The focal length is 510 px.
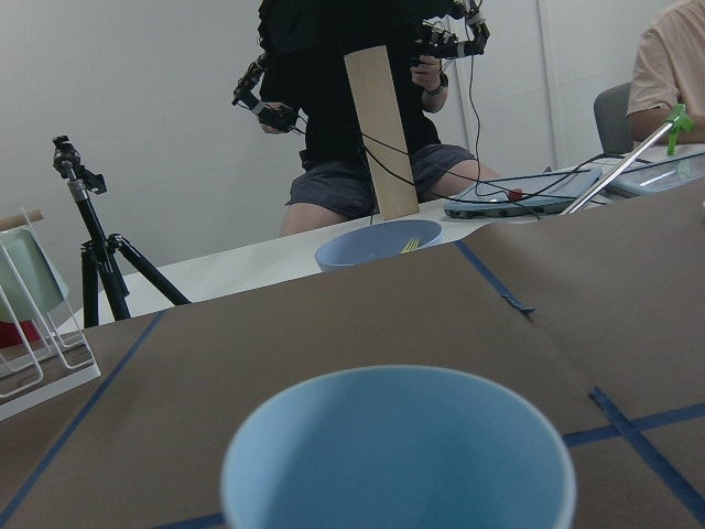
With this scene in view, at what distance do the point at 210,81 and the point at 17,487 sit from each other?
88.68 inches

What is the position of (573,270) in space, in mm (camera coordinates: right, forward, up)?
(215, 499, -3)

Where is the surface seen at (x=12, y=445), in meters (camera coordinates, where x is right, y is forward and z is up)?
(-0.291, 0.435, -0.152)

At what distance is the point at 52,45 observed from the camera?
224.2cm

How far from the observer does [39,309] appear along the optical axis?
20.67 inches

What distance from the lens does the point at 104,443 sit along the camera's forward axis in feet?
1.32

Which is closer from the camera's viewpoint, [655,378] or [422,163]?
[655,378]

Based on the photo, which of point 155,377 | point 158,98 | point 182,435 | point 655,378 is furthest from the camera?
point 158,98

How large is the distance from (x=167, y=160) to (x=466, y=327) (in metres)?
2.29

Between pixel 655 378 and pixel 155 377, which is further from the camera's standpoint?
pixel 155 377

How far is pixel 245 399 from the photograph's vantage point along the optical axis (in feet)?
1.37

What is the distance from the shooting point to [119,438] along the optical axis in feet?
1.33

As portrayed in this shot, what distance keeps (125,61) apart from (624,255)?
2381mm

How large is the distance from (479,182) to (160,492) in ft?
3.57

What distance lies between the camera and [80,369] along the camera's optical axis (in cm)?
53.8

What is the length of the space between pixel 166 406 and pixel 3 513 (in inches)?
5.13

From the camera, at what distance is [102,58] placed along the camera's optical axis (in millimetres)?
2277

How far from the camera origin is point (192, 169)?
2457mm

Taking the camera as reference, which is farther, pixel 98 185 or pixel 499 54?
pixel 499 54

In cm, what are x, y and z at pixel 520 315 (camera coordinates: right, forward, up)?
(14.3, 43.9, -4.1)

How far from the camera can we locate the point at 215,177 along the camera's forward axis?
248.0 centimetres

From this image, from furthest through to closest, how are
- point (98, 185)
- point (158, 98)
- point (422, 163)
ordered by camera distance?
point (158, 98)
point (422, 163)
point (98, 185)

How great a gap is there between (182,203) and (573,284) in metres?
2.31
